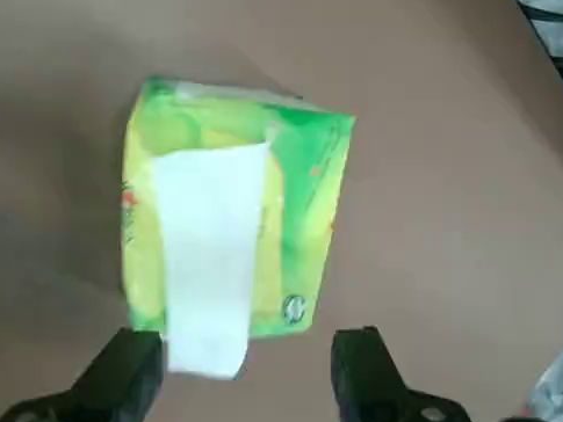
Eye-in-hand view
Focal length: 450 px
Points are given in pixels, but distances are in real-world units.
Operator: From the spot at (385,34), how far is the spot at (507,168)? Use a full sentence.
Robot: Measured in 3D, the distance from the spot at (385,34) to the spot at (507,168) is 6.4 inches.
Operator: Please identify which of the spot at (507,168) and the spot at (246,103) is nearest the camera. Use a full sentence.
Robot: Measured from the camera, the closer of the spot at (507,168) and the spot at (246,103) is the spot at (246,103).
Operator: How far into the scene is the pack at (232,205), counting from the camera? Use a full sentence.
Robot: The pack at (232,205) has a depth from the camera of 8.5 inches.
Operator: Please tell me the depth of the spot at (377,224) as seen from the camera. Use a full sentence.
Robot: The spot at (377,224) lies at roughly 12.9 inches from the camera.
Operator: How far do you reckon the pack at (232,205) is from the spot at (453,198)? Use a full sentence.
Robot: Measured point to point, the pack at (232,205) and the spot at (453,198) are 8.1 inches apart.
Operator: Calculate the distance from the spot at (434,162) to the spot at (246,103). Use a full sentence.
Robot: The segment joining the spot at (434,162) and the spot at (246,103) has a length of 7.0 inches.
